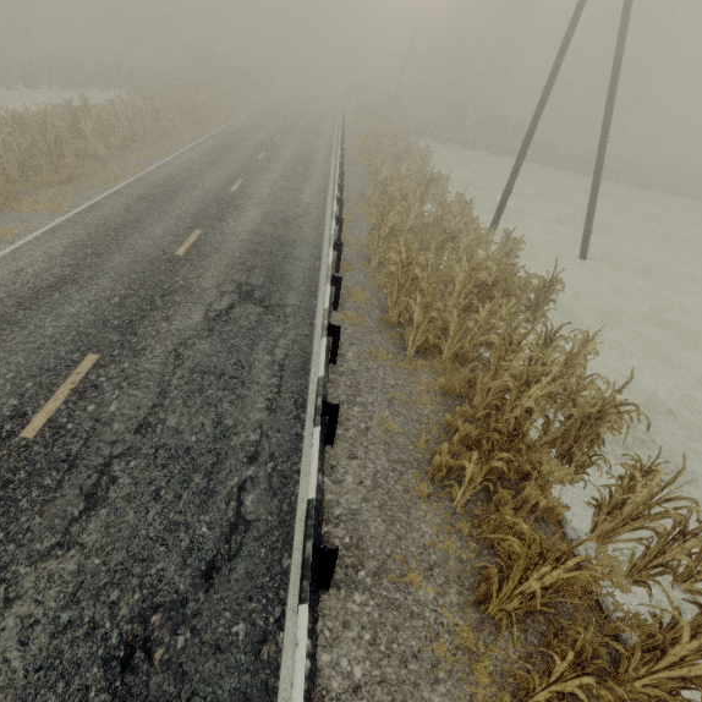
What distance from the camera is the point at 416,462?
600cm

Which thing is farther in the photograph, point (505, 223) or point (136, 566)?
point (505, 223)

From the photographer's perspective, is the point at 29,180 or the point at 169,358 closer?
the point at 169,358

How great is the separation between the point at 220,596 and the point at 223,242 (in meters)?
8.90

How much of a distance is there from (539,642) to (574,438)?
3.28 metres

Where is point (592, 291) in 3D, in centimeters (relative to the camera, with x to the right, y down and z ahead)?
(872, -214, 1419)

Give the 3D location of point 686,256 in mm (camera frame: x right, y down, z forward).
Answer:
(16727, -4726, 19617)

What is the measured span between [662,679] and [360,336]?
6.47m

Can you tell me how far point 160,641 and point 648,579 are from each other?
223 inches

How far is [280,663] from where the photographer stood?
367 centimetres

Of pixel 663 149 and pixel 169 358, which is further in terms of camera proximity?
pixel 663 149

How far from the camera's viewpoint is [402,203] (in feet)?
40.3

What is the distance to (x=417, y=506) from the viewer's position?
212 inches

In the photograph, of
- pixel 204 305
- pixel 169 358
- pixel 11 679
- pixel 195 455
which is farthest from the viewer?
pixel 204 305

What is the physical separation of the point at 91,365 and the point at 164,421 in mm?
1793

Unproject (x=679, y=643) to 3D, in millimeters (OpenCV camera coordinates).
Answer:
(3046, 2719, 3663)

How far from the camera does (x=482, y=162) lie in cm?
3406

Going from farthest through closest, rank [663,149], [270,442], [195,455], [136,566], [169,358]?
[663,149]
[169,358]
[270,442]
[195,455]
[136,566]
